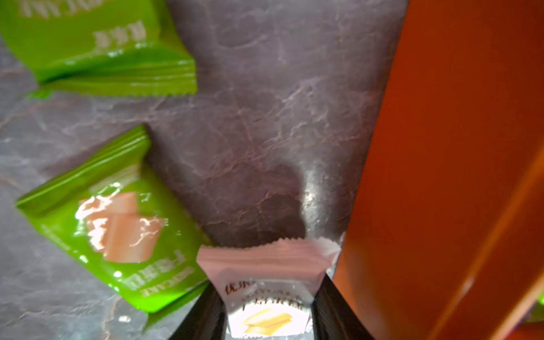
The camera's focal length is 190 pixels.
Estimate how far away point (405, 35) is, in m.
0.068
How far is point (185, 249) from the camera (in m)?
0.084
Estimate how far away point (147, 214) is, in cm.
7.5
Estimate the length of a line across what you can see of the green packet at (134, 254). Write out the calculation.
Real size ≈ 7.0 cm
Edge pixels: (79, 166), (166, 305)
Size in pixels = sqrt((166 - 79)^2 + (305 - 166)^2) = 164 px
